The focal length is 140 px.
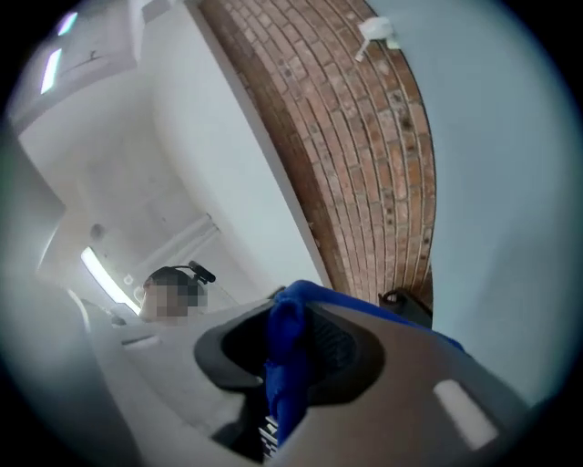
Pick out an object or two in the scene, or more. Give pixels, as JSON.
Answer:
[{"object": "cloth", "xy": [286, 365]}]

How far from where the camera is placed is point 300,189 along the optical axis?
0.792 metres

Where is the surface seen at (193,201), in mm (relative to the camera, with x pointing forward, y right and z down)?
(1640, -1344, -432)

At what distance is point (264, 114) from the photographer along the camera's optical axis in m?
0.599

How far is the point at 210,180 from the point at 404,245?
1.427 m

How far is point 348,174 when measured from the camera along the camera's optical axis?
0.582m

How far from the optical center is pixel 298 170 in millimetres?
718

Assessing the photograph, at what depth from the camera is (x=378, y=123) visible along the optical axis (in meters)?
0.384

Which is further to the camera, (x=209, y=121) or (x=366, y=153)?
(x=209, y=121)

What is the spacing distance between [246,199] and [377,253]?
0.903 m

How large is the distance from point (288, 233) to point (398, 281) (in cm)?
79.1

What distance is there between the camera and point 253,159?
0.658m

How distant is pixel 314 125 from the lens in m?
0.521

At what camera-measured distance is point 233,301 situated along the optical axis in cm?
212.3

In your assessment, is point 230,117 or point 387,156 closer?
point 387,156

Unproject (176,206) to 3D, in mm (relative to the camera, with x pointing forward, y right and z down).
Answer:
(1483, -1507, -340)

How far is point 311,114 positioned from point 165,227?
1.965m

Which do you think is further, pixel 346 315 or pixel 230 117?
pixel 230 117
